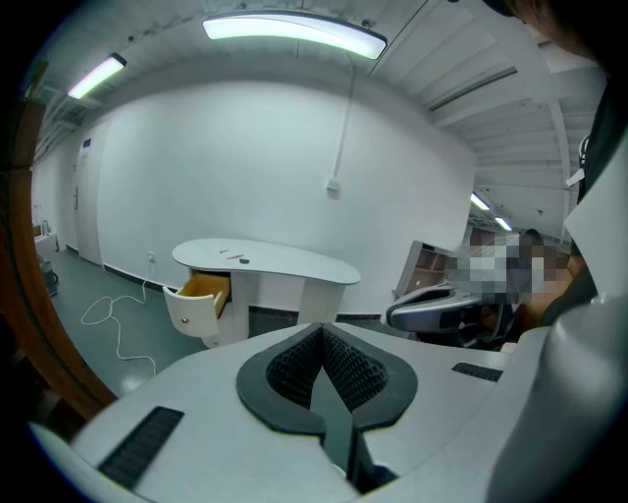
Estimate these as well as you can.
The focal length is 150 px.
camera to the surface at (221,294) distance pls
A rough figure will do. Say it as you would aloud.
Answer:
Sixty-five centimetres
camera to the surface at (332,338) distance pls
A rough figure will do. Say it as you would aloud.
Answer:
Nine centimetres
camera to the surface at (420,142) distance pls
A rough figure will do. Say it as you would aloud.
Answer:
One hundred sixteen centimetres
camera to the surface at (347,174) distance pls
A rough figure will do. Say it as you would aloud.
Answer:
One hundred seventeen centimetres
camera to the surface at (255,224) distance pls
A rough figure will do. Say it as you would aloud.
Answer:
One hundred seventeen centimetres
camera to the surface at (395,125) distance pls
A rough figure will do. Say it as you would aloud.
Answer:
One hundred eight centimetres
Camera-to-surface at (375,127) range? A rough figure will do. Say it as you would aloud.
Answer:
One hundred seven centimetres
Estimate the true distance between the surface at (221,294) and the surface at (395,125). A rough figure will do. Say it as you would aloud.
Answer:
One hundred ninety-four centimetres
